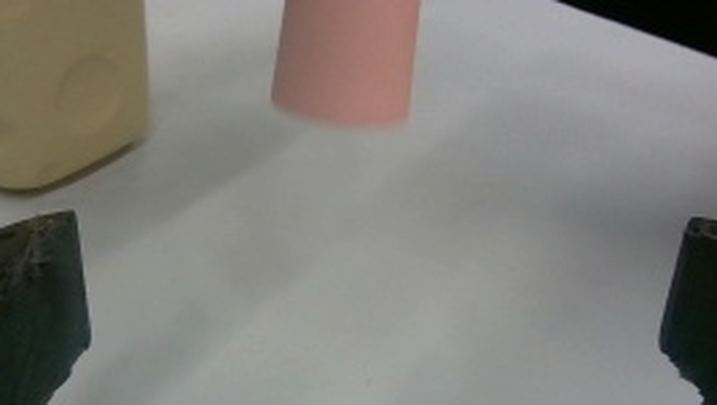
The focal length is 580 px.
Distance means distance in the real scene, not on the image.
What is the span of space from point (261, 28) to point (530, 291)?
0.255 m

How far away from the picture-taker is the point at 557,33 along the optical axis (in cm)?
47.8

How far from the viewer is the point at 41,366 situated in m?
0.073

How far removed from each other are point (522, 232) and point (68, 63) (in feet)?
0.683

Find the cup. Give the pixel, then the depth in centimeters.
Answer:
(6,28), 18.8 centimeters

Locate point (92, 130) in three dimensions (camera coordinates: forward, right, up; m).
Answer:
(0.240, -0.113, 0.031)

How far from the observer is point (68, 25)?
206 mm

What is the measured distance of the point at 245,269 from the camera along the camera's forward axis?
230 millimetres

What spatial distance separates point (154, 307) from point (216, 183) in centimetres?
7.6

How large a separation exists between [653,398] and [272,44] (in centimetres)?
29.0

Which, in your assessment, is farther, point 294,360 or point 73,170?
point 73,170

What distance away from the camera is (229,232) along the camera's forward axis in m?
0.243

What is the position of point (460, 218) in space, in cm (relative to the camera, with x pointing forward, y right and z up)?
(27.9, 4.8, -0.8)

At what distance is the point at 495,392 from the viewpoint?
20.8 centimetres

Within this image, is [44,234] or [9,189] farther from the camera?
[9,189]

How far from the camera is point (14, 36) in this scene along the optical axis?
0.627 feet

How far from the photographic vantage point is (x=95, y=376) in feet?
0.598

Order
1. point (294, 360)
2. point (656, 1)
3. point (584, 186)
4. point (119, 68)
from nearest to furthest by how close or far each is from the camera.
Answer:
point (294, 360), point (119, 68), point (584, 186), point (656, 1)
